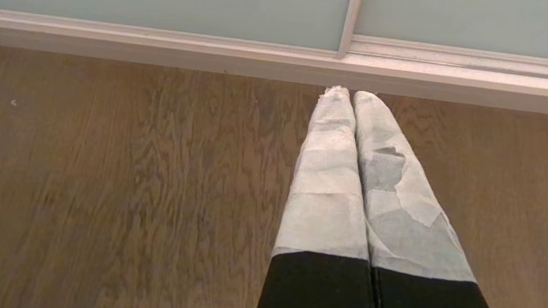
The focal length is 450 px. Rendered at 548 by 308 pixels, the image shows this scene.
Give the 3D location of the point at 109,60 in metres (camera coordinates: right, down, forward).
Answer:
(-0.284, -0.163, 0.800)

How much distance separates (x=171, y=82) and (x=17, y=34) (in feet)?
0.879

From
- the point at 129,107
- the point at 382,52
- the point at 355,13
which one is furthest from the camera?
the point at 129,107

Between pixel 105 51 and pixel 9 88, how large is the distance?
166 millimetres

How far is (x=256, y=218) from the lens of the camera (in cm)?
69.9

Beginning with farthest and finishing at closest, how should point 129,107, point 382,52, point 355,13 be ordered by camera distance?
point 129,107 → point 382,52 → point 355,13

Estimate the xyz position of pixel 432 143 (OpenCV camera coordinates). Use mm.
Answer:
(267, -17, 747)

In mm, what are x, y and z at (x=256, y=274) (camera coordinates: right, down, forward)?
(-24, 166, 641)

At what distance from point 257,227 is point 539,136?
51.0 cm

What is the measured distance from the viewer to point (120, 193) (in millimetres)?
712

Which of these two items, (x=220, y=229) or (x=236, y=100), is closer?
(x=220, y=229)

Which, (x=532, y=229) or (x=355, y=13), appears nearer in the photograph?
(x=355, y=13)

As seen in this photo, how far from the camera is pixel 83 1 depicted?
711 millimetres

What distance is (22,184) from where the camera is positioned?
717 mm

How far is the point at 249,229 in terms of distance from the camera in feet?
2.274

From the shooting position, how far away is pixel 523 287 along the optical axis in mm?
663

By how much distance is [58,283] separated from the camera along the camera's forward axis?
0.664 meters

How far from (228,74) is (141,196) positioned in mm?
250

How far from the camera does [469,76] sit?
0.705 meters

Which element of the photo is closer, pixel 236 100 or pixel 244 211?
pixel 244 211

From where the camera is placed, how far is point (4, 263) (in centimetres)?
67.4

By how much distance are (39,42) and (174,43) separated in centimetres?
23.8

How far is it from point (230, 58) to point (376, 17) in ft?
0.850
